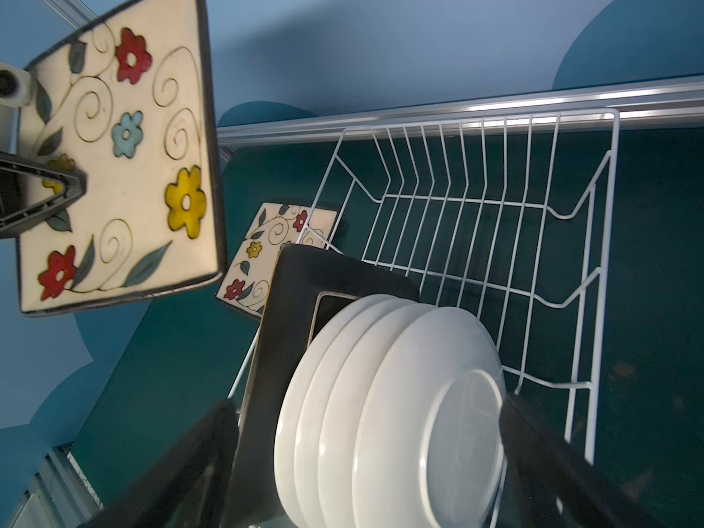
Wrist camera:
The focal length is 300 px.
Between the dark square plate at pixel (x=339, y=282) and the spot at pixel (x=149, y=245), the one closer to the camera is the spot at pixel (x=149, y=245).
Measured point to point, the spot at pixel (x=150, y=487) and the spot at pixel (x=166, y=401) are 24 in apart.
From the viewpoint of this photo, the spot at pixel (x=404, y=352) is 9 in away.
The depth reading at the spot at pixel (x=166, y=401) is 22 in.
